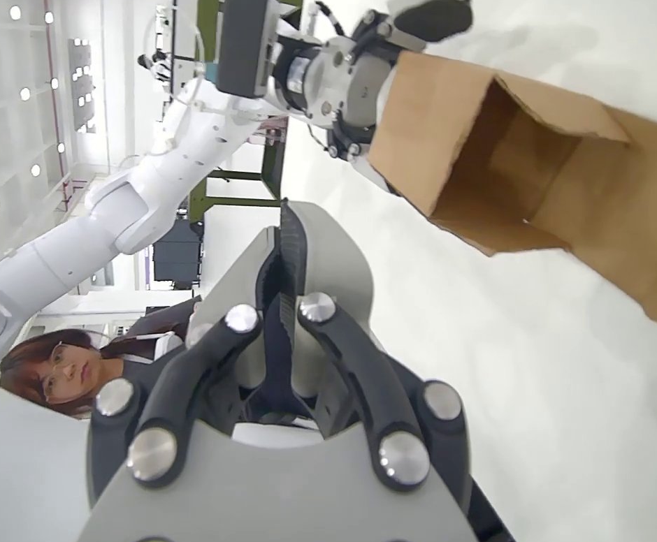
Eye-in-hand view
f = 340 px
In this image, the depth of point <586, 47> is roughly 6.9in.
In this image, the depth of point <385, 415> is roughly 2.6in.
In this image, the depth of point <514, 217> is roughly 9.0in.
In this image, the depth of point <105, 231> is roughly 18.1in.
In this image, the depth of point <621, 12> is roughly 6.1in.
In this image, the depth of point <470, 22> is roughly 8.0in.
